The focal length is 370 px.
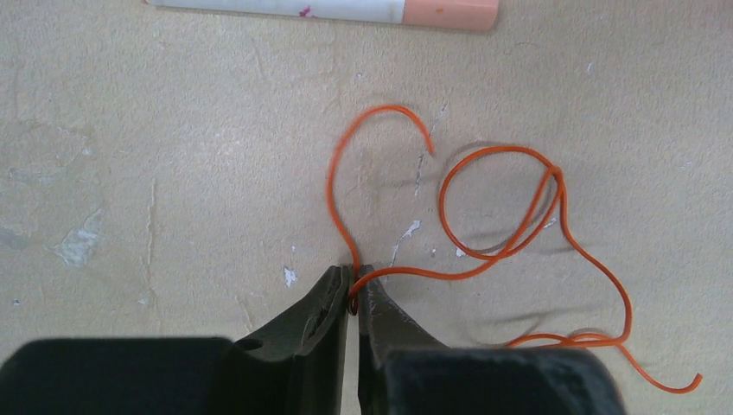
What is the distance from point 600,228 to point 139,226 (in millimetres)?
187

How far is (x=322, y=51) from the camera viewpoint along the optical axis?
132mm

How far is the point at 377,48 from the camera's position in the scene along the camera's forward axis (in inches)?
5.18

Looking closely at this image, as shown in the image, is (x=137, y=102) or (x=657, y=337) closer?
(x=137, y=102)

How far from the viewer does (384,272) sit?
0.154 m

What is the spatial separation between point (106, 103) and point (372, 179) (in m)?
0.103

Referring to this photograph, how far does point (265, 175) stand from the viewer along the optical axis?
144mm

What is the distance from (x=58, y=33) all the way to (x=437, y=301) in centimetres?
17.4

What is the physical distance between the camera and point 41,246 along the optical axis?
15.2 cm

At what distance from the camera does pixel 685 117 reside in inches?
5.42

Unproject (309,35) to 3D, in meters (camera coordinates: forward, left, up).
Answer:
(0.130, 0.022, 0.062)

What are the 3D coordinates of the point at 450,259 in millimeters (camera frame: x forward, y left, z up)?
(153, -32, -20)

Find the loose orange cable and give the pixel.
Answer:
(554, 177)

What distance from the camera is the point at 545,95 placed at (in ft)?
0.445

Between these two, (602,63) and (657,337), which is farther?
(657,337)

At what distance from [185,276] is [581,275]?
0.545 feet

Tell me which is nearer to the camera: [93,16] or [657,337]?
[93,16]

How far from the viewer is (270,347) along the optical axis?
0.070m
